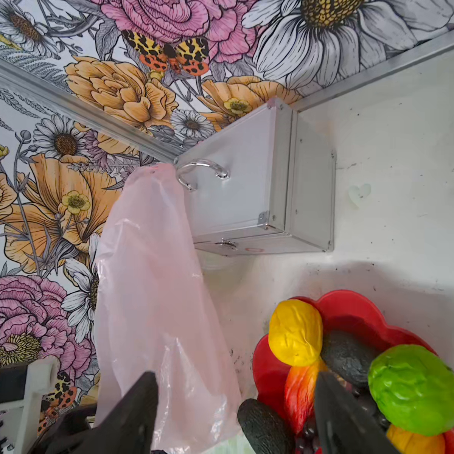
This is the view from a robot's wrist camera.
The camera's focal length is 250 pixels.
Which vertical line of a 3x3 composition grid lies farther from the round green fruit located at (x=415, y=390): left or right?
left
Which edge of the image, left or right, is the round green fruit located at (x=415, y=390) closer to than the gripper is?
right
